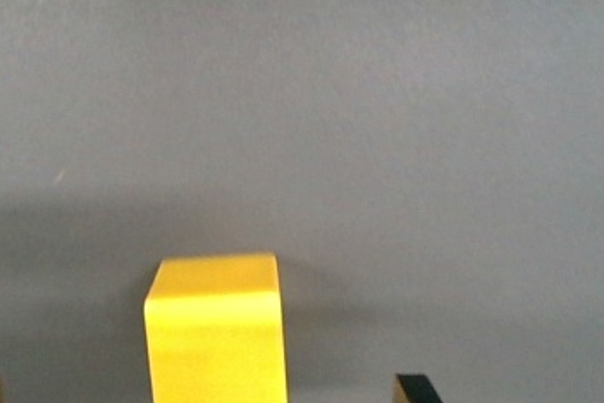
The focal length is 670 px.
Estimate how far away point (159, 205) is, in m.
0.29
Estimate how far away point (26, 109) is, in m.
0.28
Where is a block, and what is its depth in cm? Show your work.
Location: (217, 338)
Edges: (146, 344), (284, 336)
Size in the image = sqrt((284 - 146)**2 + (344 - 336)**2) = 138 px
Real size ~ 5.0 cm
Distance = focal length * real size / size in the image = 670 * 5.0 / 138 = 24.3 cm
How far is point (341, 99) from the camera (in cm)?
28.0
